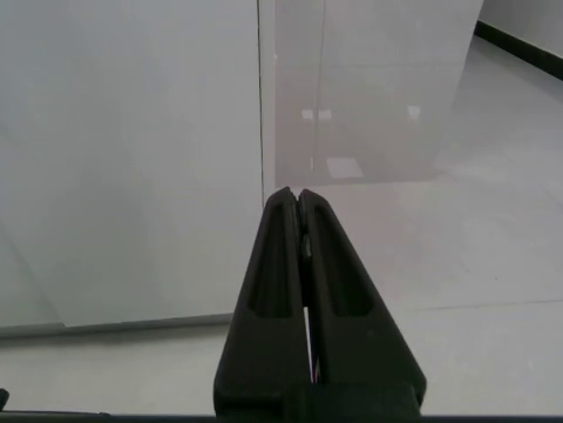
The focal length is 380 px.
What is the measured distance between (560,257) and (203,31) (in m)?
1.010

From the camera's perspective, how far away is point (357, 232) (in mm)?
1029

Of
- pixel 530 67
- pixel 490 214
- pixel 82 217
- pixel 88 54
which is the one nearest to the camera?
pixel 88 54

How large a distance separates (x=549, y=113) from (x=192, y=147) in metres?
1.543

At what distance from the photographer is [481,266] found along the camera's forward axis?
3.135ft

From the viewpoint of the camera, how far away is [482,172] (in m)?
1.223

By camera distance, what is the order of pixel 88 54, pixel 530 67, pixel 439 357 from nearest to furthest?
pixel 88 54
pixel 439 357
pixel 530 67

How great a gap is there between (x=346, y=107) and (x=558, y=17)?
1474 millimetres

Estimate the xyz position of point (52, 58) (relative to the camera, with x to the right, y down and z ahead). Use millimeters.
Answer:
(-251, -168, 416)

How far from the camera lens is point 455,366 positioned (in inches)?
29.93

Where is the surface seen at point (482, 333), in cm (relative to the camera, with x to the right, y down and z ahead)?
(42.3, 25.6, 82.0)

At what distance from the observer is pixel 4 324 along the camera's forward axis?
70.1 cm

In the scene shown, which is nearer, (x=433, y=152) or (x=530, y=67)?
(x=433, y=152)

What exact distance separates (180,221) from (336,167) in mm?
802

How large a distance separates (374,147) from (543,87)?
96.1cm

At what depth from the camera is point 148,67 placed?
0.431m

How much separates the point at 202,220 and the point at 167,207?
0.179 feet

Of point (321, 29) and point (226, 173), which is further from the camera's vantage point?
point (321, 29)

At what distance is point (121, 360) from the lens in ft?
2.466

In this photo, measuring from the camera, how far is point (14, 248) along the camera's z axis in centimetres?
59.4

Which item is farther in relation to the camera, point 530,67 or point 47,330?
point 530,67

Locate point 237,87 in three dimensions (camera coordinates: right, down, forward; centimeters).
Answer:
(-5.1, -14.5, 45.5)

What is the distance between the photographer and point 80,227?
0.565 meters
